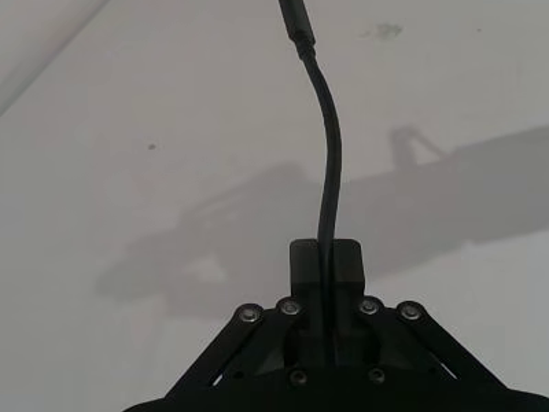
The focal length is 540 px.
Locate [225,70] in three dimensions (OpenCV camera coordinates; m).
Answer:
(-0.041, -0.114, 0.462)

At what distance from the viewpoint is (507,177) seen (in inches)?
12.38

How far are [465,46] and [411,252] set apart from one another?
179 mm

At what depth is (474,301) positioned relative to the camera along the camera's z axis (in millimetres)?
276

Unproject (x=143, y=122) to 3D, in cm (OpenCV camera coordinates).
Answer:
(-10.5, -6.7, 44.6)

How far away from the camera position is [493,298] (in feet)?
0.899

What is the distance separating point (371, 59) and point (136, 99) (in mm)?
199

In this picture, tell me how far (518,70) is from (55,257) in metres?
0.343

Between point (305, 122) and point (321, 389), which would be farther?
point (305, 122)

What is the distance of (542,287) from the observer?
270 millimetres

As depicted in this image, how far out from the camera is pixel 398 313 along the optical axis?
146mm

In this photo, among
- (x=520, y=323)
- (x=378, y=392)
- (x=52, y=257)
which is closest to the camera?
(x=378, y=392)

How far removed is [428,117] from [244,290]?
16.8 cm

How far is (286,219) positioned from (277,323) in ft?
0.672

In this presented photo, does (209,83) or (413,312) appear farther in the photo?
(209,83)

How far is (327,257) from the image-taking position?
164mm

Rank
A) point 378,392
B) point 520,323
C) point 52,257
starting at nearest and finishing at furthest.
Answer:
point 378,392, point 520,323, point 52,257

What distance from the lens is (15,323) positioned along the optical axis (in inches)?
13.89

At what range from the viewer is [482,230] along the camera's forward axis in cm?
29.9

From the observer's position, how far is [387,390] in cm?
11.1

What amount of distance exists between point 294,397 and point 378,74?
327 millimetres

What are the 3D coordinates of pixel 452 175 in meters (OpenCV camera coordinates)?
(0.110, -0.019, 0.327)
